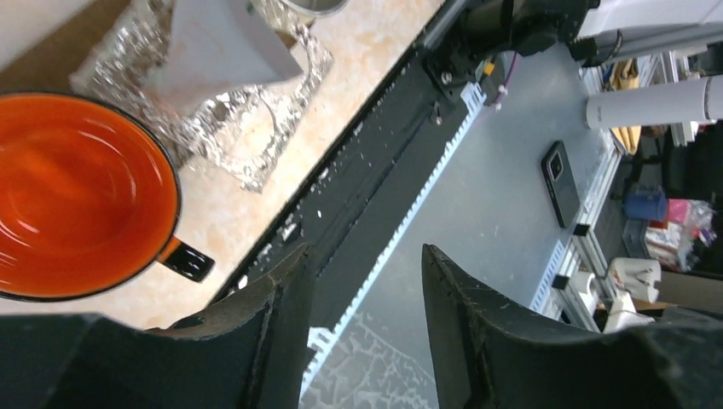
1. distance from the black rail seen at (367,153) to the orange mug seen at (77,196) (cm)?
About 25.1 centimeters
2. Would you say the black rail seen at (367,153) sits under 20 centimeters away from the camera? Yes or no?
No
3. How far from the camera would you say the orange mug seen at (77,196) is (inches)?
About 8.5 inches
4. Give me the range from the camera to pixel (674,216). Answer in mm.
About 3451 millimeters
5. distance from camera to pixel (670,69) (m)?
About 1.041 meters
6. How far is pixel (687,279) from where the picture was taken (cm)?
About 361.0 centimeters
